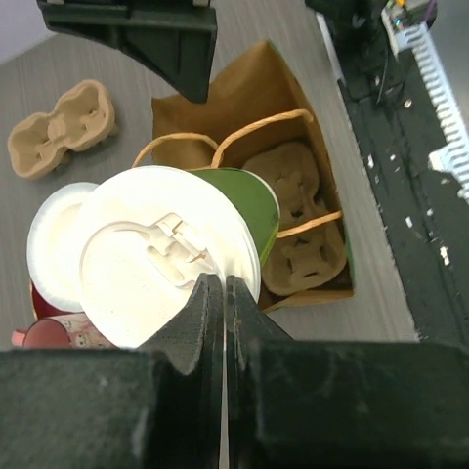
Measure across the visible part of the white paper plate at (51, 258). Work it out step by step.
True size ~ 19.6 cm
Opposite edges: (50, 304), (65, 186)
Size in pixels = sqrt((65 - 50)**2 + (304 - 186)**2) = 119 px
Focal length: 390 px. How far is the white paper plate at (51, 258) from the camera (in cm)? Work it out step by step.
Distance = focal length * true size / size in pixels = 390 * 19.6 / 119 = 64.2 cm
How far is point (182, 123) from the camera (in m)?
0.37
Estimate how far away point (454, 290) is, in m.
0.47
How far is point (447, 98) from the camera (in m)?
0.49
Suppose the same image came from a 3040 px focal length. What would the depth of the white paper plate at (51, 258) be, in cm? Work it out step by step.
Distance = focal length * true size / size in pixels = 3040 * 19.6 / 119 = 500.7 cm
